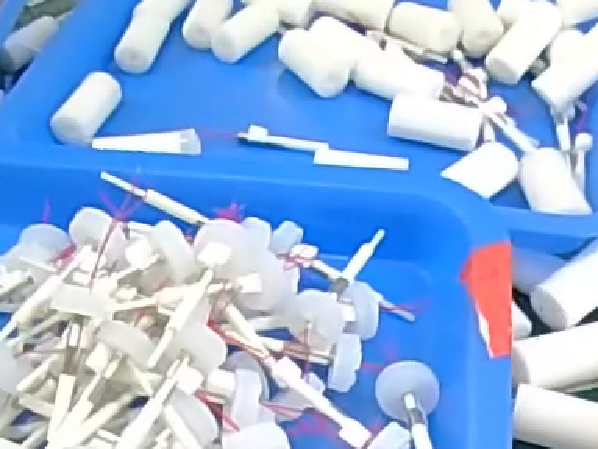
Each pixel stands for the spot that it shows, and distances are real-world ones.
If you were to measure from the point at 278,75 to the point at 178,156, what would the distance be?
0.314ft

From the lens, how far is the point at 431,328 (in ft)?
1.125

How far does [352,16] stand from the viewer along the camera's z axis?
516mm

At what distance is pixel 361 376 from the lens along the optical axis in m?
0.325

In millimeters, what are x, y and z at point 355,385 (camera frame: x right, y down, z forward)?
(20, 57, 322)

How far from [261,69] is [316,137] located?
0.069 m

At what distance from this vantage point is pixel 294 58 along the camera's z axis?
0.484m

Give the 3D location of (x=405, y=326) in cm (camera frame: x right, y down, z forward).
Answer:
(3.9, 3.9, 34.6)

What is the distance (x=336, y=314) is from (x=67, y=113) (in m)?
0.188

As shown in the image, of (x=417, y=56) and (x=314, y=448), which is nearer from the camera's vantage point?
(x=314, y=448)

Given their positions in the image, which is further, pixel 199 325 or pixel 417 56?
pixel 417 56

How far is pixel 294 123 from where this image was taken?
0.453 meters

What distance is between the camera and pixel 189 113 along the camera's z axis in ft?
1.503

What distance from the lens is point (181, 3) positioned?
0.527 metres

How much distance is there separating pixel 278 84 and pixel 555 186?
0.152 metres

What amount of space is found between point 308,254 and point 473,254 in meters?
0.063

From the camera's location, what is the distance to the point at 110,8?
0.514 meters

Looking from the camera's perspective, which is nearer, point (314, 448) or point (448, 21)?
point (314, 448)

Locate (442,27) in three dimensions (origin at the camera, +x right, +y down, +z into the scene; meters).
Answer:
(0.073, -0.102, 0.498)

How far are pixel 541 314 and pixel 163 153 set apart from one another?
0.175 meters

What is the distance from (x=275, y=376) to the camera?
31.1cm
